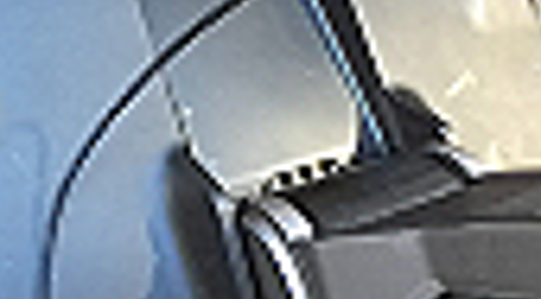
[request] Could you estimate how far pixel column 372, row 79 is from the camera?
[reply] ~20.7 in
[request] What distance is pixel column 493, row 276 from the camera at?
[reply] ~9.7 in
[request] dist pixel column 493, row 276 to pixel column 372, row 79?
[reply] ~11.9 in
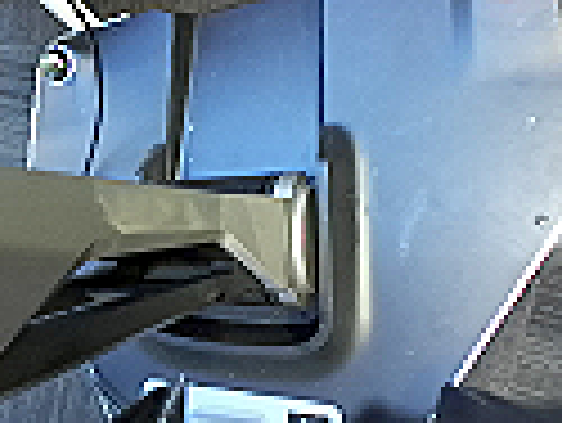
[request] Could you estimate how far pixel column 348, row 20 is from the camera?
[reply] ~16.9 in
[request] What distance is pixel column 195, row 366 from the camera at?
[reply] ~16.5 in
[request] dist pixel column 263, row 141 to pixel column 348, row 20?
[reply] ~6.3 in
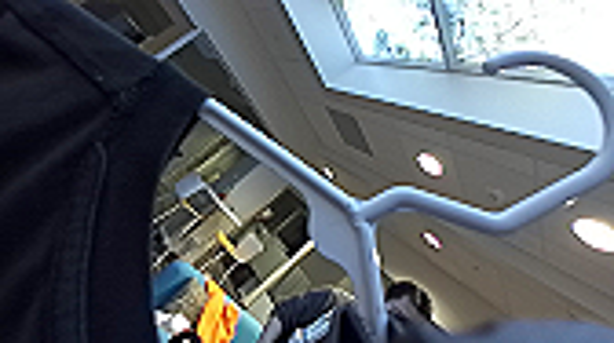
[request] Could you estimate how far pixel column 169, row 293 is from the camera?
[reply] ~77.8 in
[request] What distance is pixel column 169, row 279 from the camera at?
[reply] ~78.4 in
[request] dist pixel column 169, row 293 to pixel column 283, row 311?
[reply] ~34.5 in
